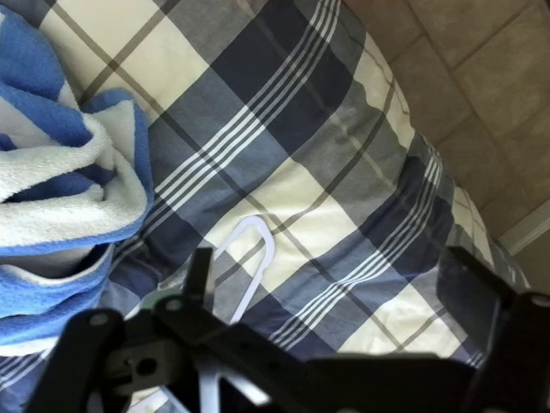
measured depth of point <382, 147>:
59.2 centimeters
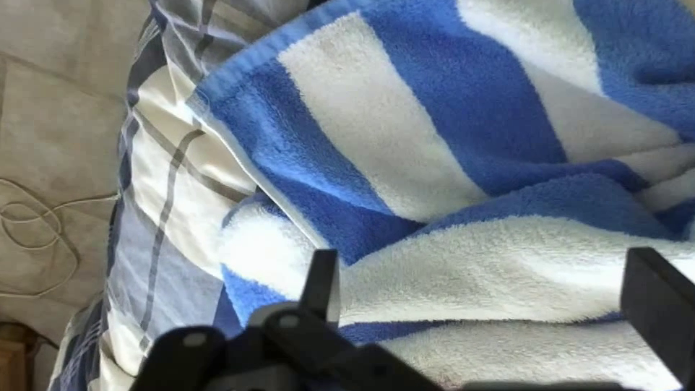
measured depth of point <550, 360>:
26.7 centimeters
